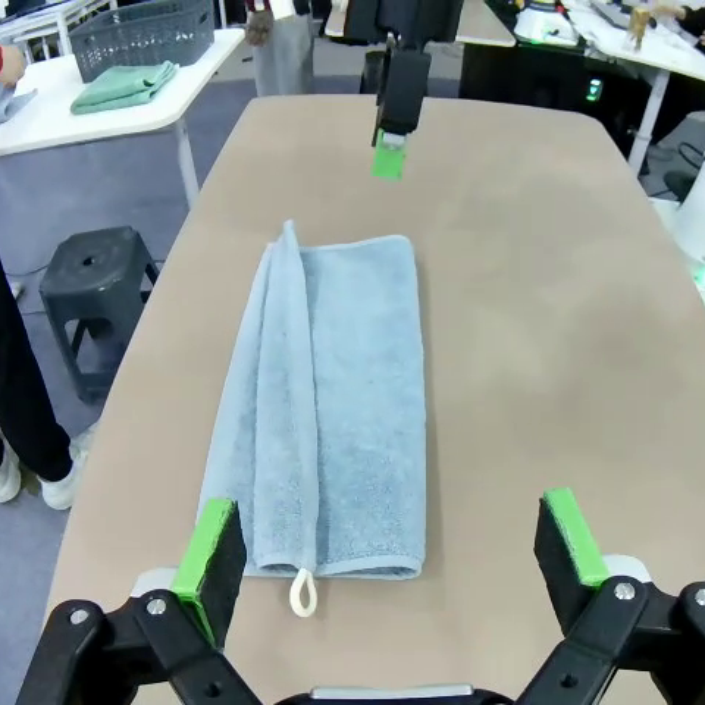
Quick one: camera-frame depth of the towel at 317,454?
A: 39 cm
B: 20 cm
A
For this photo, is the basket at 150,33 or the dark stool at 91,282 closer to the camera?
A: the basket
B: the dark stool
A
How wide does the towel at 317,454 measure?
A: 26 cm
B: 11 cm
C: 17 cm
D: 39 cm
C
